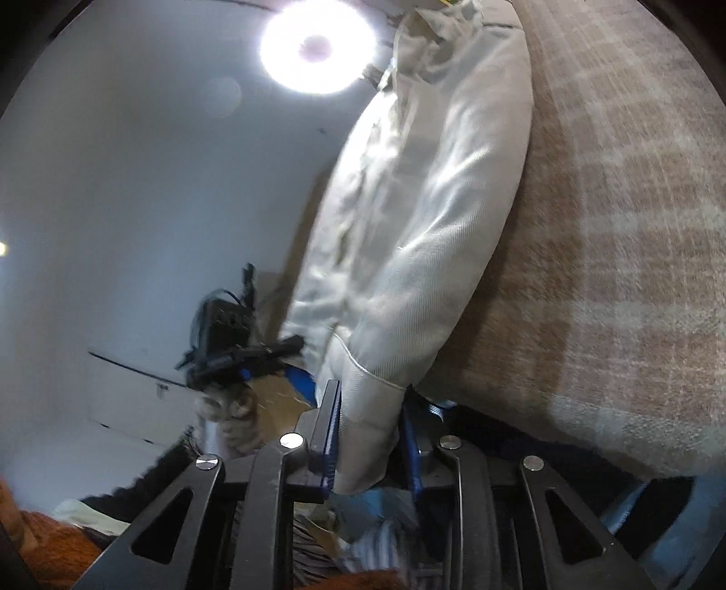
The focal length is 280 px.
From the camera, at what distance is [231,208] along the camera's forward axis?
226.8cm

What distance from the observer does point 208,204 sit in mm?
2152

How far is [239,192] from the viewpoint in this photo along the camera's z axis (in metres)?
2.269

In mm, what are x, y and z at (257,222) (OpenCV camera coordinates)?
(-1029, -893, 2432)

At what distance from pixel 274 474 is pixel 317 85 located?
875 mm

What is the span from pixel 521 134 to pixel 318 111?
2.279 meters

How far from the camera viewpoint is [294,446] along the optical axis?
74 mm

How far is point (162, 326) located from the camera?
6.980 ft

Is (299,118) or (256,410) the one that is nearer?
(256,410)

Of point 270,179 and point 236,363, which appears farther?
point 270,179

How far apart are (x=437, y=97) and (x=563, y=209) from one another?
0.662 feet

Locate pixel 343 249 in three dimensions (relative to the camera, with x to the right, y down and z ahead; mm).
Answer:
(-22, -65, 270)

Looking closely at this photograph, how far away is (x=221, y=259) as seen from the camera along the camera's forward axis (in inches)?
91.08

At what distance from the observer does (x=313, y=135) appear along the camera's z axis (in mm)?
2095

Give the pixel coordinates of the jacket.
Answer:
(422, 204)

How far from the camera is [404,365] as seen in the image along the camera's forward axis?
0.355ft

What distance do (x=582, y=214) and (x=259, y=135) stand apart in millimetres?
2932

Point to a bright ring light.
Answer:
[317, 46]

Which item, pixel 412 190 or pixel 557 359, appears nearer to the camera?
pixel 557 359
